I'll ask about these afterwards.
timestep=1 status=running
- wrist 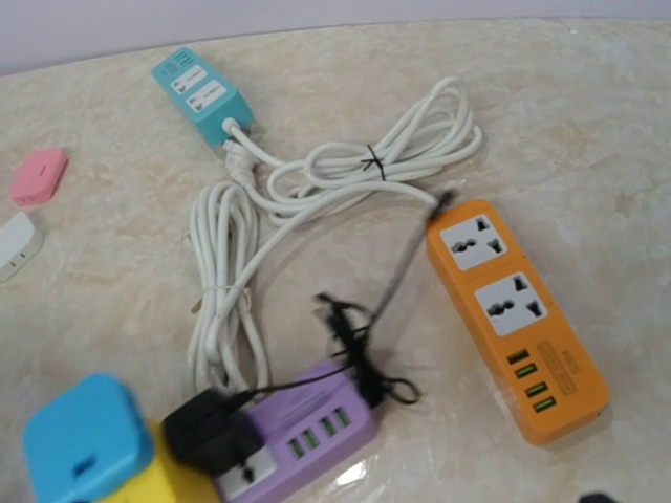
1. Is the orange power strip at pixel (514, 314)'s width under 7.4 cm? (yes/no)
yes
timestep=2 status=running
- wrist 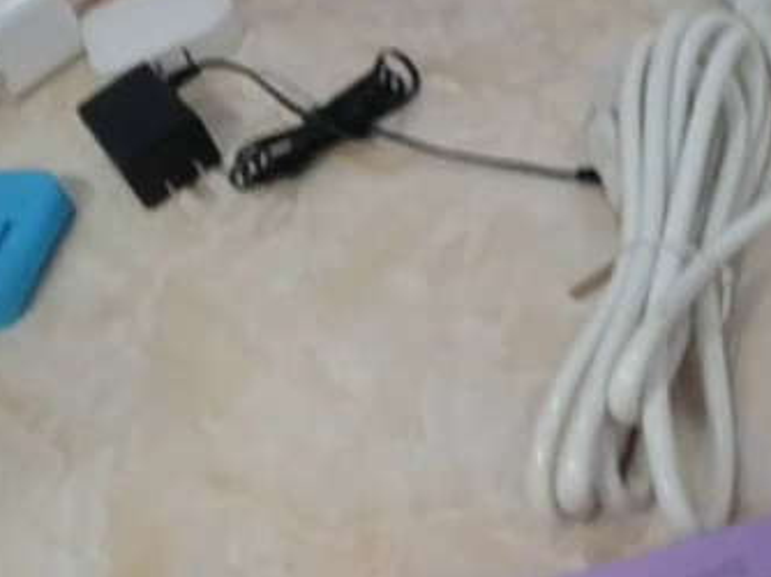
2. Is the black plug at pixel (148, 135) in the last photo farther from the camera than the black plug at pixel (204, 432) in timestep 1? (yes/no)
yes
